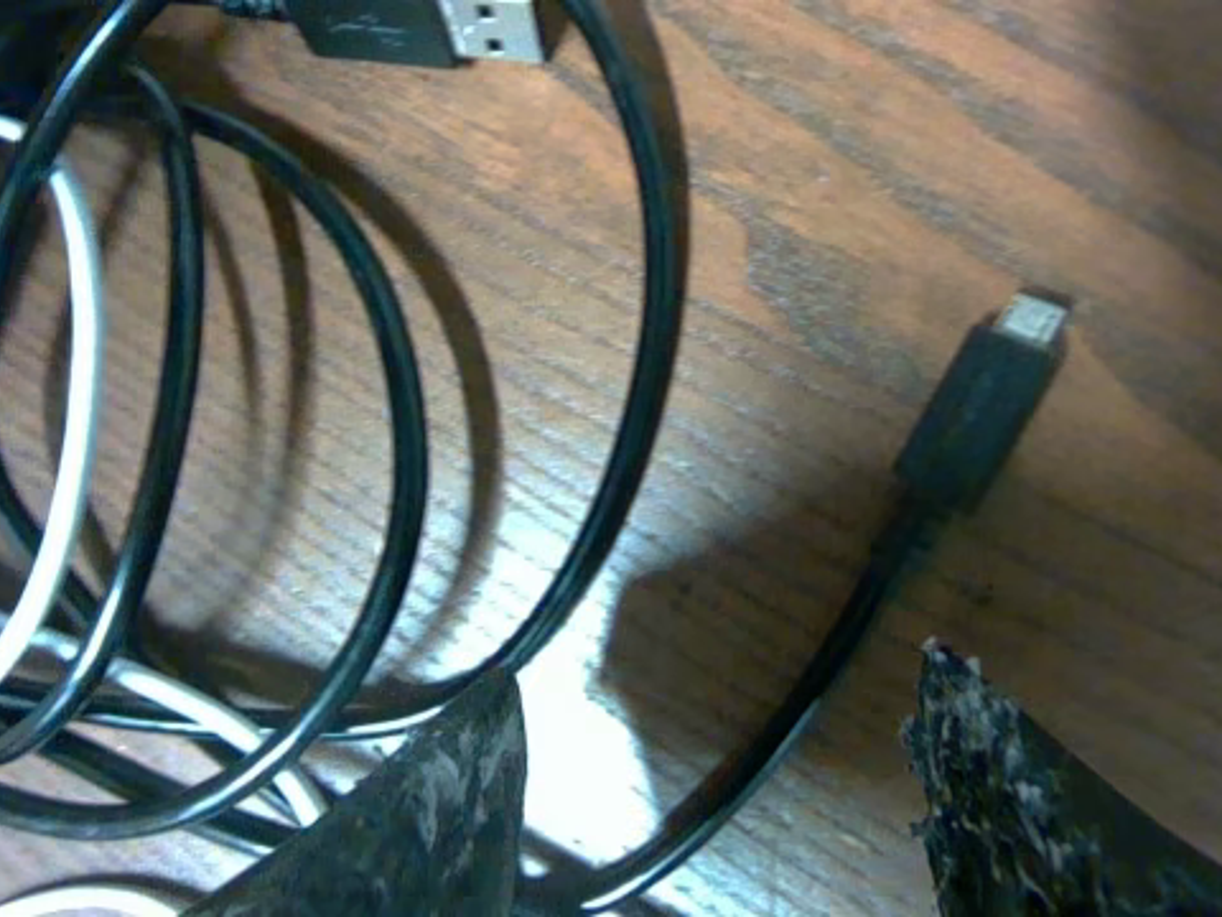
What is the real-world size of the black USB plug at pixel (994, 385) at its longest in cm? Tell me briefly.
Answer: Somewhere around 3.0 cm.
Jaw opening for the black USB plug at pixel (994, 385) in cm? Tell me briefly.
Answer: Around 1.1 cm, I'd say.
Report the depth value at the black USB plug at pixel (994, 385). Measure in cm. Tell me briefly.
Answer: I'd estimate 9.9 cm.
